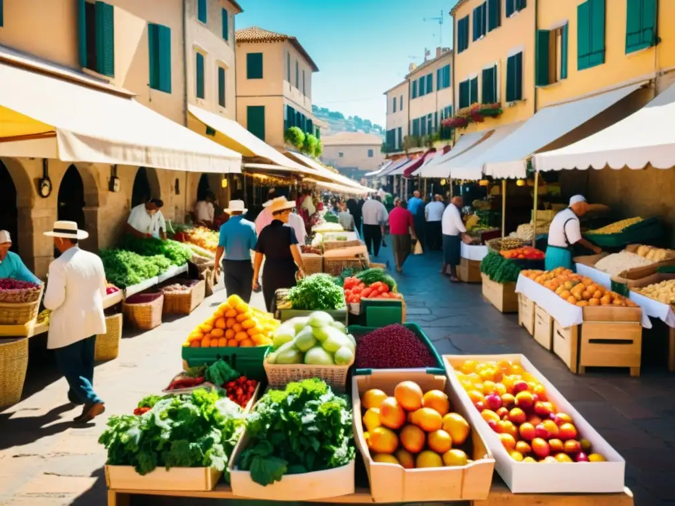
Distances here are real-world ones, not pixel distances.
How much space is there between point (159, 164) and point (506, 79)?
13299 millimetres

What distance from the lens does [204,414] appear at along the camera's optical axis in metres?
3.50

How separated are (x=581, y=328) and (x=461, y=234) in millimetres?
6714

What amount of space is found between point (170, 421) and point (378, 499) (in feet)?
3.90

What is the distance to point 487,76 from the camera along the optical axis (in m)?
19.8

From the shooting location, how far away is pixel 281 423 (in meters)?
3.39

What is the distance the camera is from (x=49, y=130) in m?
5.51

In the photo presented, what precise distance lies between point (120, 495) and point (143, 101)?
11116 millimetres

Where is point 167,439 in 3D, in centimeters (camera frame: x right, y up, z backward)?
(-91, -99, -334)

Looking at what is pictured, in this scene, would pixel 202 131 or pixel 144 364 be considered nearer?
pixel 144 364

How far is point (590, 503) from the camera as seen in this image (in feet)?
10.5

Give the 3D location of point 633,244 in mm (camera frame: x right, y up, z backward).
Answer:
(4685, 131, -9906)

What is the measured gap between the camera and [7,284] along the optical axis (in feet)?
20.1

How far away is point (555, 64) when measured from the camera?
50.5ft

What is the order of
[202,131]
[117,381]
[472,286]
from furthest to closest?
[202,131] → [472,286] → [117,381]

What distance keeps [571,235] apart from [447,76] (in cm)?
2981

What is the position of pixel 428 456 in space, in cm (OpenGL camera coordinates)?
(49, -110, -338)

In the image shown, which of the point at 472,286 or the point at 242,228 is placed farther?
the point at 472,286

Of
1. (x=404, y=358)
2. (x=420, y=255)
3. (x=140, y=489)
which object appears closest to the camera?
(x=140, y=489)

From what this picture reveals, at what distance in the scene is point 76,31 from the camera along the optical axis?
1055 centimetres

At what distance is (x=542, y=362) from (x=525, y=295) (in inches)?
67.7

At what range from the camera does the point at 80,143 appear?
5.64 meters

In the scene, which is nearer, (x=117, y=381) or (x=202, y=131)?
(x=117, y=381)
